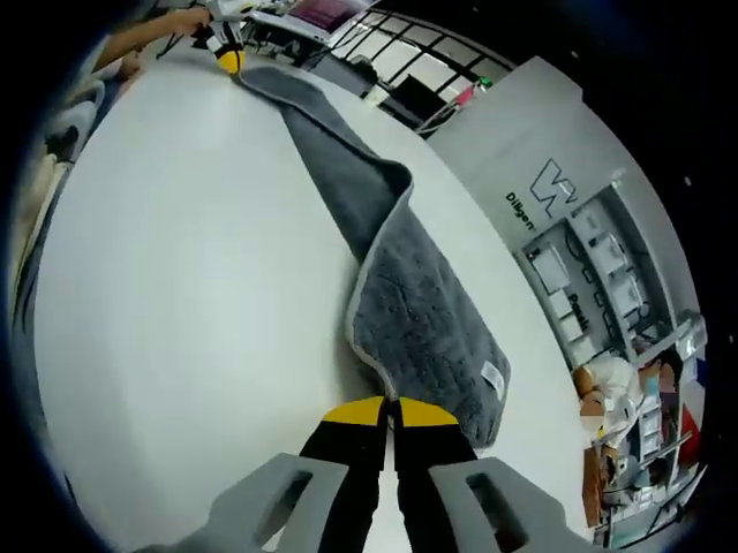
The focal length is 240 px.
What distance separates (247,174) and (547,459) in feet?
1.948

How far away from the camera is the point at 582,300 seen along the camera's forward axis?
194.3 centimetres

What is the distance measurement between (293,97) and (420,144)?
0.714 meters

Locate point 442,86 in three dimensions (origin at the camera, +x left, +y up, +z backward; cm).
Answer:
(-94.8, 315.2, -279.7)

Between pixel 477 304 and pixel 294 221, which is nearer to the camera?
pixel 294 221

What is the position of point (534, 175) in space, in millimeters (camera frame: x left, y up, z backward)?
(-1645, 1198, -2058)

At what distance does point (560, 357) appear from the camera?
0.740m

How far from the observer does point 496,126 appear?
2.080m

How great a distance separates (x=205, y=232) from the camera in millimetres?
125

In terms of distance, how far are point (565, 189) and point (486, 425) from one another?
9.047 ft

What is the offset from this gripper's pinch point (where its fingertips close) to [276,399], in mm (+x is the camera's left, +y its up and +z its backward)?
(66, -3, 19)

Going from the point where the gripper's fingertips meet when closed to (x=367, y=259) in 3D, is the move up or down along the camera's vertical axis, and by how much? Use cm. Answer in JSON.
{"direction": "up", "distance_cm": 7.8}

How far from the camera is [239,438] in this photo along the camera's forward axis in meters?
0.084

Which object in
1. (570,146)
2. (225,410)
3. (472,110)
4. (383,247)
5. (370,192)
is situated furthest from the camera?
(472,110)

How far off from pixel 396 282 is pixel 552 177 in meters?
2.760

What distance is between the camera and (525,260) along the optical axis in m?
1.908

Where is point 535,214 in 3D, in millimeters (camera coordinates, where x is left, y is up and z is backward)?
(-1640, 766, -2152)

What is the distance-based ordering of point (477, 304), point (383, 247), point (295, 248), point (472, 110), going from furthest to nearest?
1. point (472, 110)
2. point (477, 304)
3. point (383, 247)
4. point (295, 248)

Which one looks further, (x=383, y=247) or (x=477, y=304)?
(x=477, y=304)

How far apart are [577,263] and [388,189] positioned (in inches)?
102.27

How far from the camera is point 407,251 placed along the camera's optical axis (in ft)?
0.821

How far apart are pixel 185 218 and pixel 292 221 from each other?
0.088 metres

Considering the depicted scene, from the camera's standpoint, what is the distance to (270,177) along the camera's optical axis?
0.191 meters

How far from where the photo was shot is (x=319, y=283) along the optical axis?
6.74 inches

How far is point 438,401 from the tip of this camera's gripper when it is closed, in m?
0.067

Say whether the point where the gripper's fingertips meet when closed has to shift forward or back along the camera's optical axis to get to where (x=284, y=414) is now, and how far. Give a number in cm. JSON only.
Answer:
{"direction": "back", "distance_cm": 2.1}

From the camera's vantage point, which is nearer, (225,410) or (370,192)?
(225,410)
